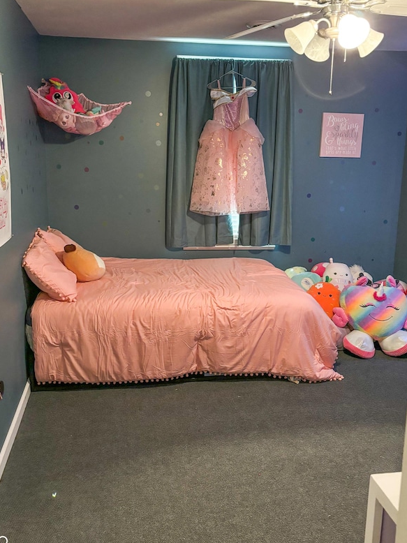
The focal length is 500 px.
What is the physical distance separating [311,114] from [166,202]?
4.85 ft

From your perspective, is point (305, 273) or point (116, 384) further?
point (305, 273)

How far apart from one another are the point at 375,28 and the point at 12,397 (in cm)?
338

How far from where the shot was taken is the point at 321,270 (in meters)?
4.42

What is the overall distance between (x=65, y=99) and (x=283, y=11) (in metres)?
1.65

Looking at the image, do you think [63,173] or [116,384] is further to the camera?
[63,173]

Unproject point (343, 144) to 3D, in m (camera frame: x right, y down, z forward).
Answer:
(1.24, -1.12, 4.43)

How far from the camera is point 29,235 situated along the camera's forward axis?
330 cm

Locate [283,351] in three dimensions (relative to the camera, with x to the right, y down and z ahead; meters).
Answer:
(0.51, 0.51, 3.21)

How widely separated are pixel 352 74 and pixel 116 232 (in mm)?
2464

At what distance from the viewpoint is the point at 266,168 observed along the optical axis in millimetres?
4287

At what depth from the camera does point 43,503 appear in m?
2.15

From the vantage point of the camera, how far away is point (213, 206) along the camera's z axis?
4.17 m

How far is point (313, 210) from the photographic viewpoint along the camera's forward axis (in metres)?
4.53

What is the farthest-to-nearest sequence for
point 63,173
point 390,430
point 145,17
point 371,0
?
point 63,173
point 145,17
point 390,430
point 371,0

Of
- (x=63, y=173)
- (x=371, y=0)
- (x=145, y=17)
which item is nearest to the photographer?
(x=371, y=0)

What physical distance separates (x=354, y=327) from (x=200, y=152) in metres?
1.86

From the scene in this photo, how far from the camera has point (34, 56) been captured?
366 centimetres

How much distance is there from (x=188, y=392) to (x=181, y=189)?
1790 millimetres

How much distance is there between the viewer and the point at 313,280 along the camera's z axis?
4210 mm

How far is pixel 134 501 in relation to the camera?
7.12 ft

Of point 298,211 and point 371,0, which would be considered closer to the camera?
point 371,0

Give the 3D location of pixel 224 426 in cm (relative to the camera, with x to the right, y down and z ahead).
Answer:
(11, 85, 276)
